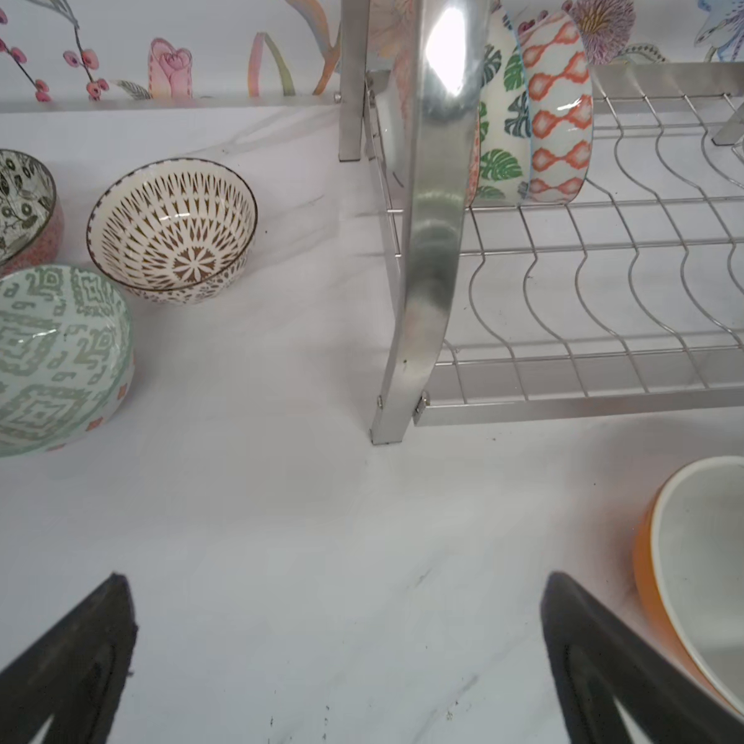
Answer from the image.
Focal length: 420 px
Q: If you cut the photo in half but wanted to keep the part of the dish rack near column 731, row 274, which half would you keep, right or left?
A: right
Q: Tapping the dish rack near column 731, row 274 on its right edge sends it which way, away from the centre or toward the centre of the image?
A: toward the centre
